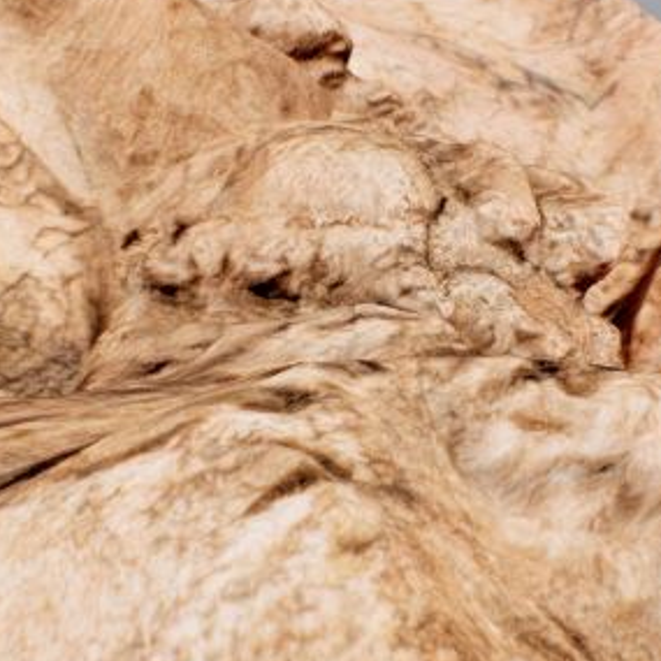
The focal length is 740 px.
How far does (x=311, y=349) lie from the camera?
27.6 feet

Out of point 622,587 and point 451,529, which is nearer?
point 451,529

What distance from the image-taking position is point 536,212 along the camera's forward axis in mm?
12869

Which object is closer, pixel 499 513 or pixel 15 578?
pixel 15 578

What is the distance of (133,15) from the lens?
12703 mm

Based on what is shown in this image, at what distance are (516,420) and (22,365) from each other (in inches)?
305

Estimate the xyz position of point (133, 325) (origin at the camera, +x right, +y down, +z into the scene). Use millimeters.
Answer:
(-2988, -106, 11850)

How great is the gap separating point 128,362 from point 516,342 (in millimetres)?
5771

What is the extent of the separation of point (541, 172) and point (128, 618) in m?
14.0

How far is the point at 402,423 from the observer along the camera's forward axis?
16.5 feet

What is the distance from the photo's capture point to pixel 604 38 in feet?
91.8

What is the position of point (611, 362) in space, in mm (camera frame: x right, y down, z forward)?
(5891, 651, 15007)

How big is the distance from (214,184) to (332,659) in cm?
1052

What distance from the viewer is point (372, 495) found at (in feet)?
13.9

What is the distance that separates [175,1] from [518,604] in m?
12.4

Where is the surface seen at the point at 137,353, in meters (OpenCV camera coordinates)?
(-2.69, 0.30, 10.96)

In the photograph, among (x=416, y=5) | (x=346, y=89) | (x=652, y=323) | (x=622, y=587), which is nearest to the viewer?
(x=622, y=587)

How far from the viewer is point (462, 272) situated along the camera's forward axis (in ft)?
38.2

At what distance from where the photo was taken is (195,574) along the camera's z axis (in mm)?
3739

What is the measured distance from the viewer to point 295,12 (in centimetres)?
1630

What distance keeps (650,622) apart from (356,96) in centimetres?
1514

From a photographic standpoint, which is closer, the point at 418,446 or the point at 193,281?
the point at 418,446

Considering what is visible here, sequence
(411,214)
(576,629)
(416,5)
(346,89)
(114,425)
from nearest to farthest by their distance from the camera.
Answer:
(576,629), (114,425), (411,214), (346,89), (416,5)
